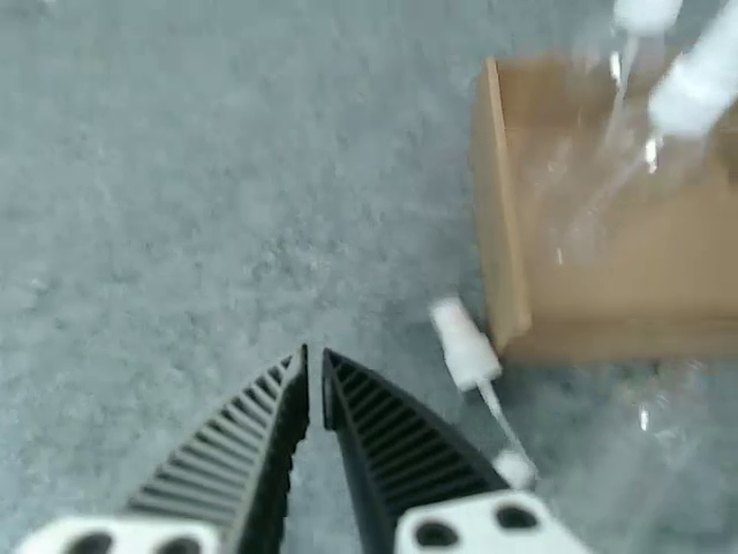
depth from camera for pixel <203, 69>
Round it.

Around 29cm.

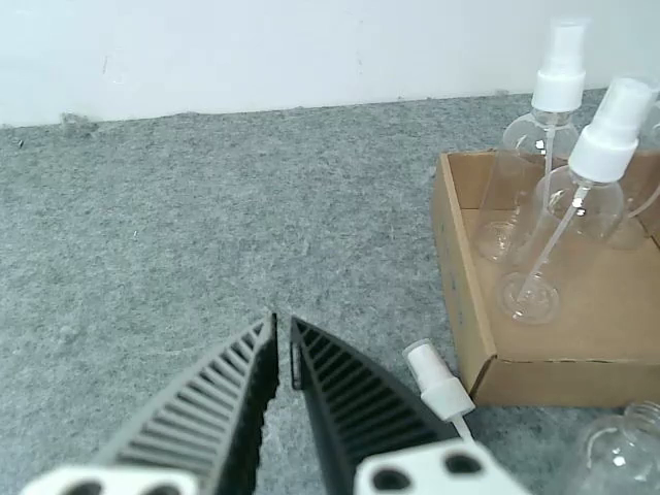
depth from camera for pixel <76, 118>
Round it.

Around 58cm.

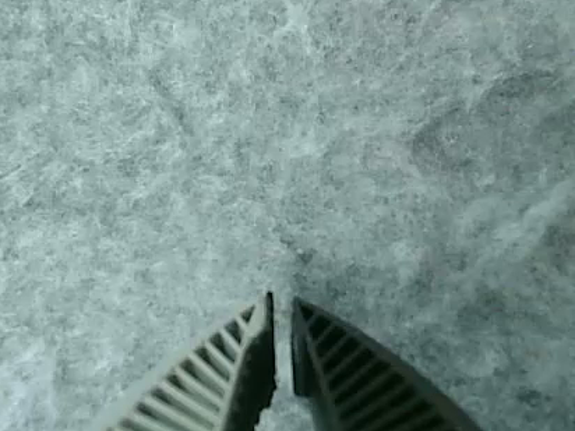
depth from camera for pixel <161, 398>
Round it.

Around 11cm.

